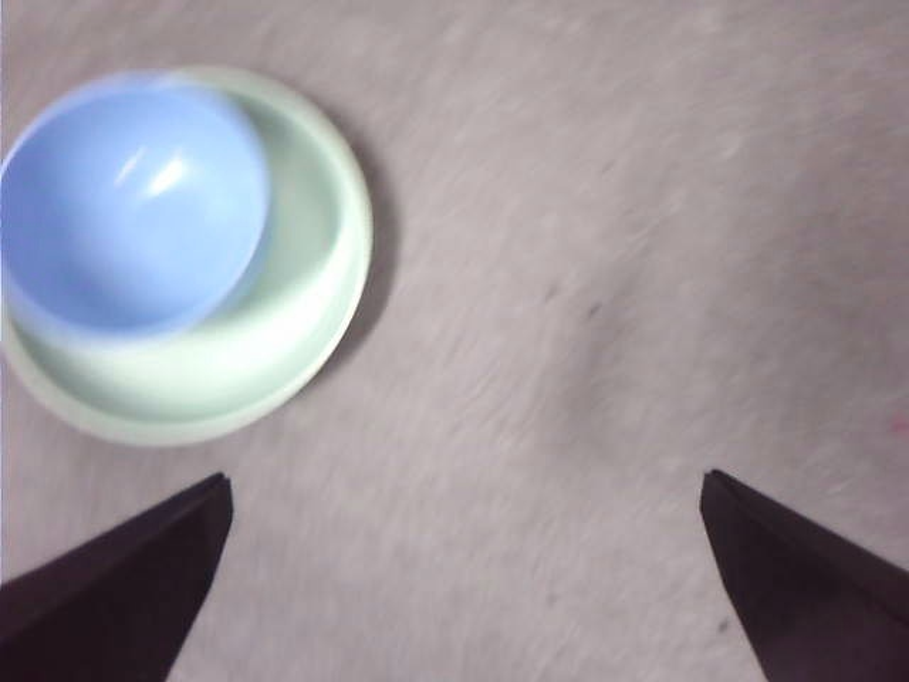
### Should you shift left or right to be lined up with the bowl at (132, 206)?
Left

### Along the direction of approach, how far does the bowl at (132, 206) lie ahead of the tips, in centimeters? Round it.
26 cm

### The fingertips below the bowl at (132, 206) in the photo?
Yes

